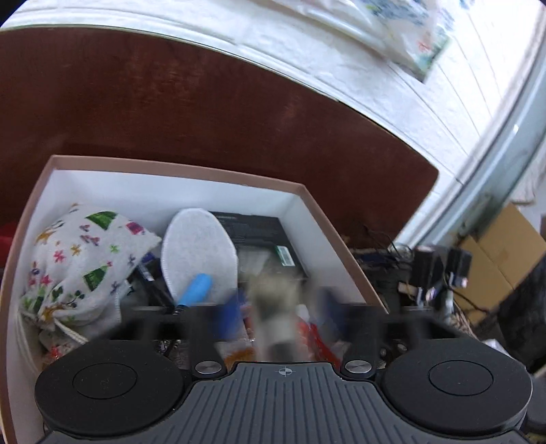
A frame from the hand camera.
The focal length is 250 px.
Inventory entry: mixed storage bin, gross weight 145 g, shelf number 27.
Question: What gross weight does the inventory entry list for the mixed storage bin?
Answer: The listed gross weight is 145 g.

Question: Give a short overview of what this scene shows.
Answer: An open box filled with assorted items, including a patterned cloth bundle and a white oval object, sits in front of a dark brown panel. Black gripper parts blur across the bottom of the view. A white brick wall, some dark cables and cardboard are visible toward the right.

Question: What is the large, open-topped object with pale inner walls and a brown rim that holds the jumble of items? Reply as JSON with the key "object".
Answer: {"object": "box"}

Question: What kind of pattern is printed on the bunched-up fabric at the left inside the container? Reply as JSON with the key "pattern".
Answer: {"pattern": "leaves and small colorful motifs on a white background"}

Question: How far off is the soft cloth pouch near (78, 263) from whoever took this picture?
Answer: 13.0 cm

Question: how far away is the blue pen-like tube near (196, 289) from the camera in this shot
Answer: 19.4 cm

Question: What's the camera's distance to the flat black carton near (256, 232)?
Answer: 29.9 cm

